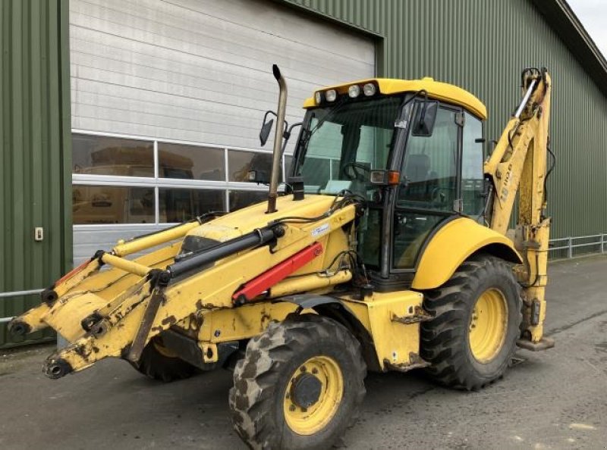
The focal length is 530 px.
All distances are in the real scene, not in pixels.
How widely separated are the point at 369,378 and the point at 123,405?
7.20 ft

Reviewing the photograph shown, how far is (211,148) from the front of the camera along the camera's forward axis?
7910mm

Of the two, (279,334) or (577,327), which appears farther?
(577,327)

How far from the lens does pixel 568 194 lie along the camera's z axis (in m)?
16.5

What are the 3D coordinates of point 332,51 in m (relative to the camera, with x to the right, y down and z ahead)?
(0.53, -3.16, 9.55)

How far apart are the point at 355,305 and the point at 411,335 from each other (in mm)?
587

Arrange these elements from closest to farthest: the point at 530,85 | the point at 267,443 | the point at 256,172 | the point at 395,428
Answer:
the point at 267,443, the point at 395,428, the point at 256,172, the point at 530,85

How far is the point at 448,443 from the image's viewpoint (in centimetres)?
368

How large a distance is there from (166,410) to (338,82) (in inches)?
278

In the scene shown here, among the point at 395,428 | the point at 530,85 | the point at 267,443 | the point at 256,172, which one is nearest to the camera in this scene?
the point at 267,443

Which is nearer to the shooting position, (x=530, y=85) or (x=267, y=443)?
(x=267, y=443)

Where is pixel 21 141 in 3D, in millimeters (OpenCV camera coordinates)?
(-3211, -955, 5992)

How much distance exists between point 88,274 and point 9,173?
8.52ft

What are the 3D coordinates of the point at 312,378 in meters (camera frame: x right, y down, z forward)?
(0.06, 0.99, 3.41)

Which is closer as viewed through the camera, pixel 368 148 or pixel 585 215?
pixel 368 148

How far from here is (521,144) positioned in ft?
18.4

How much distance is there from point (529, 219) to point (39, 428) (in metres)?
4.98

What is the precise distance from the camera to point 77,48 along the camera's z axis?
21.3 ft

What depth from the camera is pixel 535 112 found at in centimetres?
571

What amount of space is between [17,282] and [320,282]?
4.01 meters

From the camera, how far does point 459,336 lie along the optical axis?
4.29 meters

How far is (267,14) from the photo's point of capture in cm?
846

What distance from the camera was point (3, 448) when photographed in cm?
369
